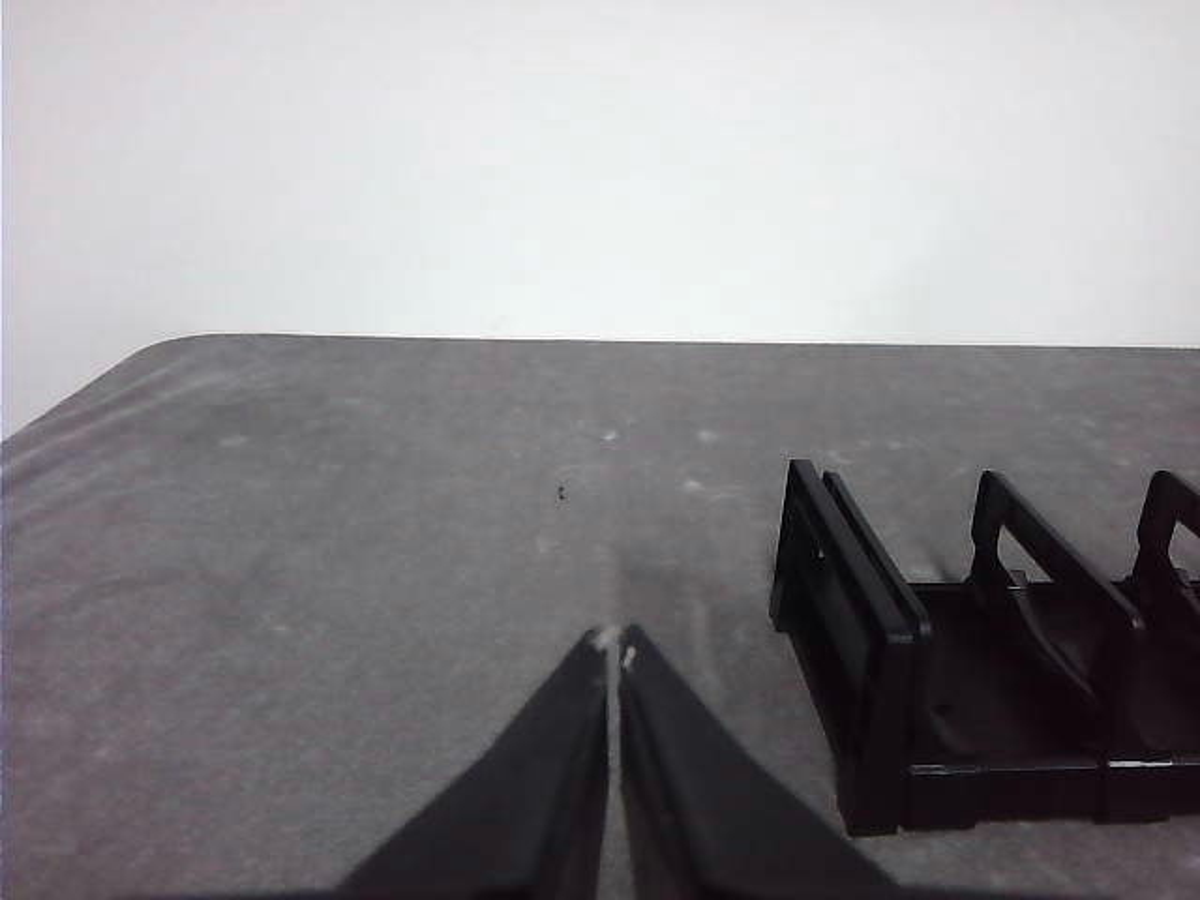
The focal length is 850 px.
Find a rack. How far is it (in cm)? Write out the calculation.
Pixel: (975, 657)
Edges: (984, 473), (984, 820)
Span in pixels = 820 − 473 = 347 px
True span ≈ 13.5 cm
Depth = focal length × true span ÷ span in pixels = 850 × 13.5 ÷ 347 = 33.1 cm
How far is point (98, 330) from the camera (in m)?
0.743
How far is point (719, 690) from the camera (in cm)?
33.9
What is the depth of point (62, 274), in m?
0.722
